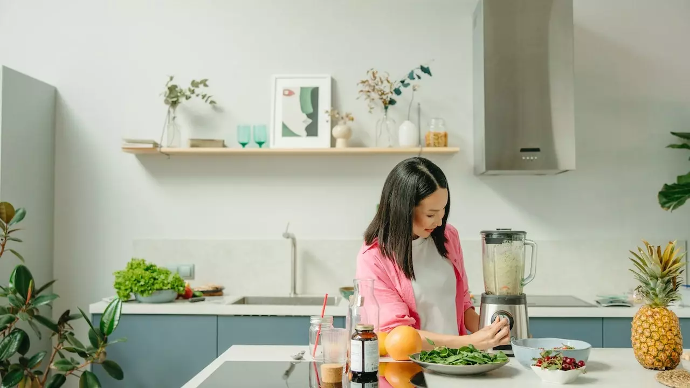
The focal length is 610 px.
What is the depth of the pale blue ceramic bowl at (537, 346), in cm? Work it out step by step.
Opposite edges: (513, 354), (591, 348)
Physical size ≈ 20.6 cm
Size in pixels = √((591 - 513)² + (354 - 348)²) = 78 px
Distance = focal length × physical size / size in pixels = 610 × 20.6 / 78 = 161.1 cm
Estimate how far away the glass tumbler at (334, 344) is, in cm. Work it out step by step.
Opposite edges: (334, 327), (334, 363)
Physical size ≈ 8.9 cm
Size in pixels = 363 - 327 = 36 px
Distance = focal length × physical size / size in pixels = 610 × 8.9 / 36 = 150.8 cm
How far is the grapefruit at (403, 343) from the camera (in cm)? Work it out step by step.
Opposite edges: (384, 343), (421, 343)
Physical size ≈ 10.2 cm
Size in pixels = 421 - 384 = 37 px
Distance = focal length × physical size / size in pixels = 610 × 10.2 / 37 = 168.2 cm
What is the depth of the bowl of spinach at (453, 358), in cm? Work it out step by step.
Opposite edges: (415, 363), (508, 357)
Physical size ≈ 23.7 cm
Size in pixels = √((508 - 415)² + (363 - 357)²) = 93 px
Distance = focal length × physical size / size in pixels = 610 × 23.7 / 93 = 155.5 cm
